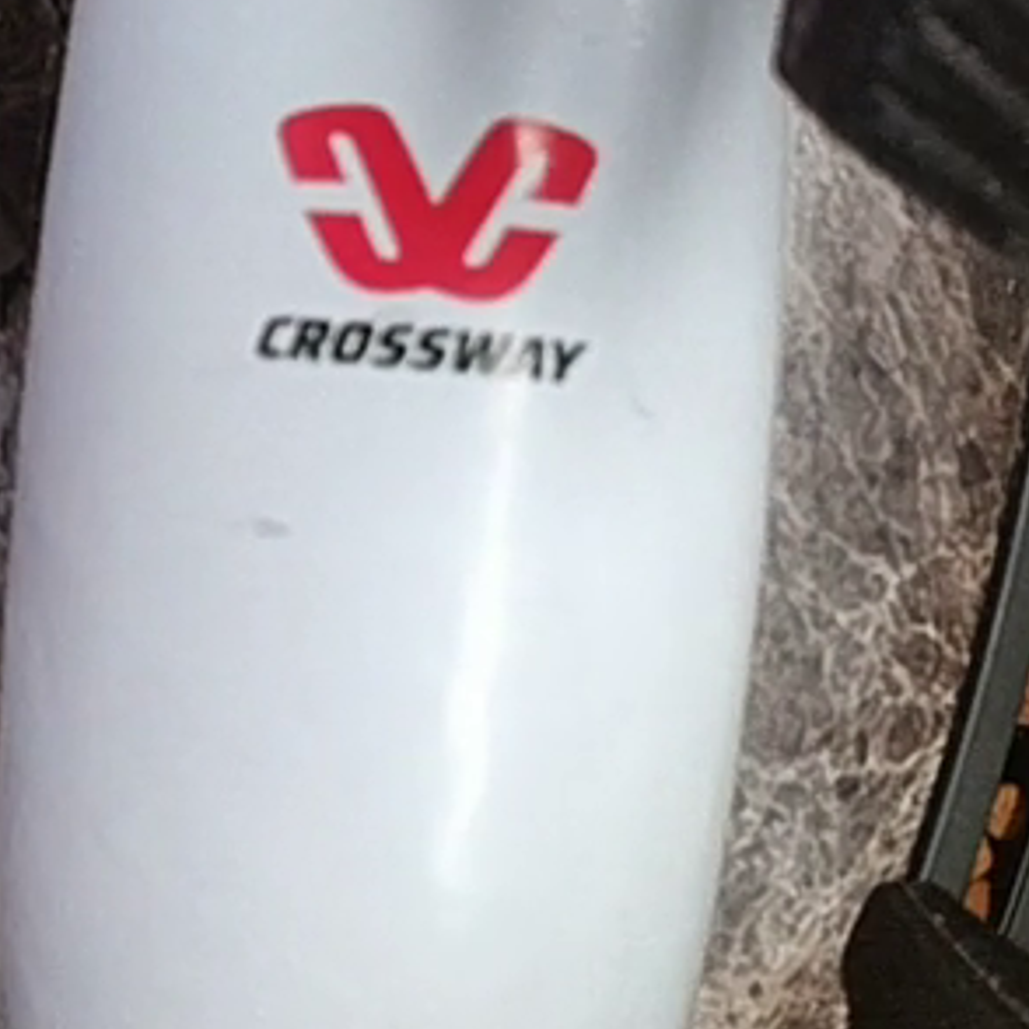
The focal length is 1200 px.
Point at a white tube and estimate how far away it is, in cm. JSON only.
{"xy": [386, 561], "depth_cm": 7.0}
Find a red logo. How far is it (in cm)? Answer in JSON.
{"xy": [432, 229], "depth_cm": 7.1}
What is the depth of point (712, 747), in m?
0.08
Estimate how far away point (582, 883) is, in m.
0.07
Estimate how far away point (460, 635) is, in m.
0.07
